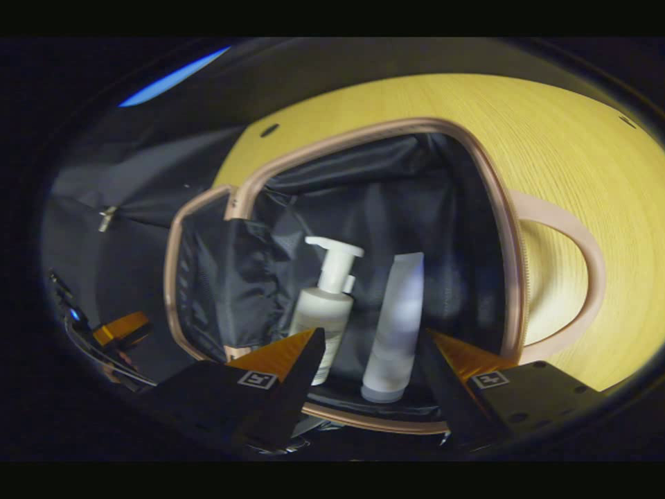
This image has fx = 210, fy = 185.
In the real scene, pixel column 289, row 161 and pixel column 249, row 156 are separated by 13 in, point to point.
From pixel column 273, row 393 to pixel column 375, row 119 it is 16 in.
The z-distance from the camera to pixel column 249, row 156 is 18 in.
The scene depth at pixel column 289, row 161 is 8 in.
